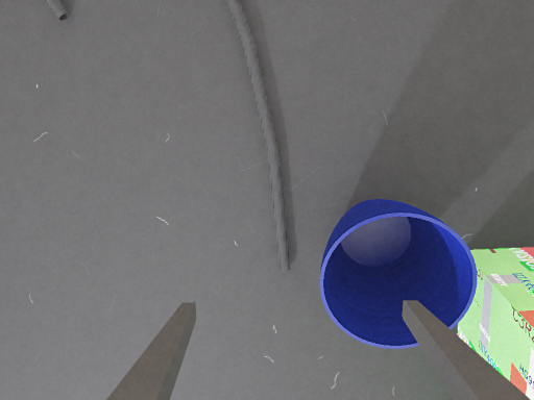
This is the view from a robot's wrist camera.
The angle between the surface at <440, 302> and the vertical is 8°.
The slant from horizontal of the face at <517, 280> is 90°.
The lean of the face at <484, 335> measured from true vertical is 0°.
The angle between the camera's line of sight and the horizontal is 72°.
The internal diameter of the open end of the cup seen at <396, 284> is 5.8 cm.
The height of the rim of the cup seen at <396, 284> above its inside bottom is 5.3 cm.
